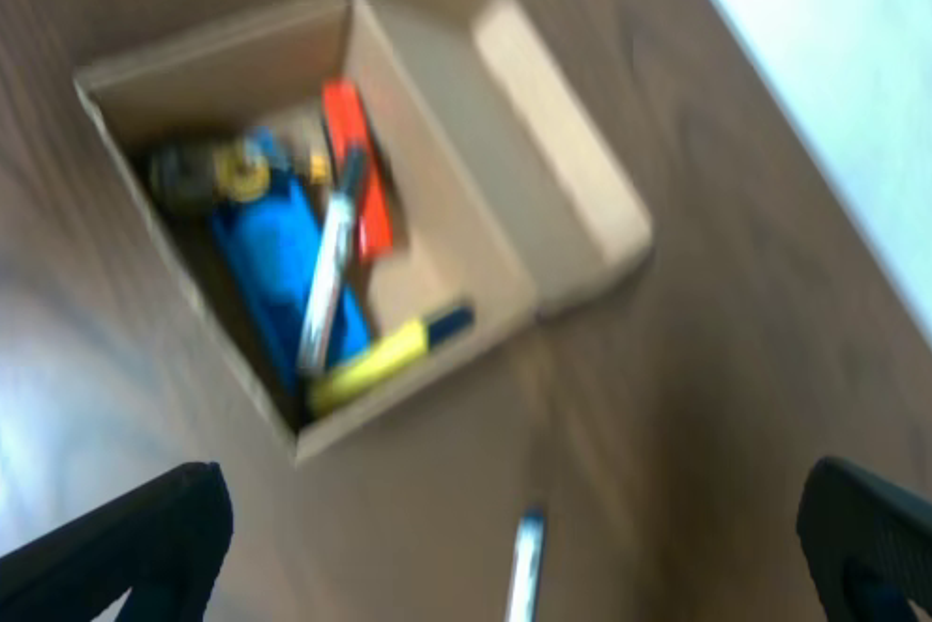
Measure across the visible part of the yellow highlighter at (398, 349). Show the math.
Real size ≈ 10.9 cm
Edge pixels: (310, 404), (468, 306)
Size in the image = √((468 − 310)² + (404 − 306)²) = 186 px
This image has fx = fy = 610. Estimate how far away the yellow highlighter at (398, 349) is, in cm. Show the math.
Depth = focal length × real size / size in the image = 610 × 10.9 / 186 = 35.7 cm
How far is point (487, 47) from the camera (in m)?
0.437
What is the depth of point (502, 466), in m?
0.387
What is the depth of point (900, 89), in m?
0.455
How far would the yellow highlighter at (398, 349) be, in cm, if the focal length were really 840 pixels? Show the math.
Depth = focal length × real size / size in the image = 840 × 10.9 / 186 = 49.2 cm
